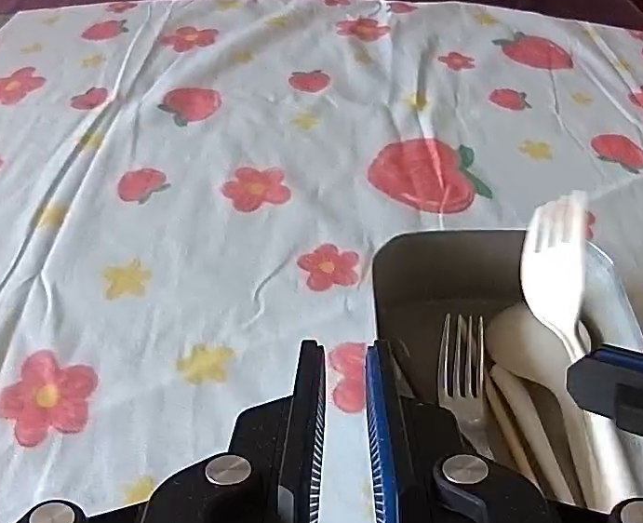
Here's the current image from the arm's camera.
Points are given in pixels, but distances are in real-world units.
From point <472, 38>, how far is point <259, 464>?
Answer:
Measured point to point, point <472, 38> and point <259, 464> are 525 millimeters apart.
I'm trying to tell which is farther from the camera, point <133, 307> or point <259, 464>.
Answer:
Out of point <133, 307> and point <259, 464>, the one further from the camera is point <133, 307>.
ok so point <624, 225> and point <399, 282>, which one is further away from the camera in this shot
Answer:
Of point <624, 225> and point <399, 282>, the more distant from the viewpoint is point <624, 225>.
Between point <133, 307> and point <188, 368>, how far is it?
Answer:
A string stretched from point <188, 368> to point <133, 307> would measure 51 millimeters.
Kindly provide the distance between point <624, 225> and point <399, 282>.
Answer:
Measured point to point, point <624, 225> and point <399, 282> are 185 millimeters apart.
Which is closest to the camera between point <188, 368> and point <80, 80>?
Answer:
Of point <188, 368> and point <80, 80>, the lower depth value goes to point <188, 368>.
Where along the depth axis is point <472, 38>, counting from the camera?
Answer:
Point <472, 38> sits 520 millimeters from the camera.
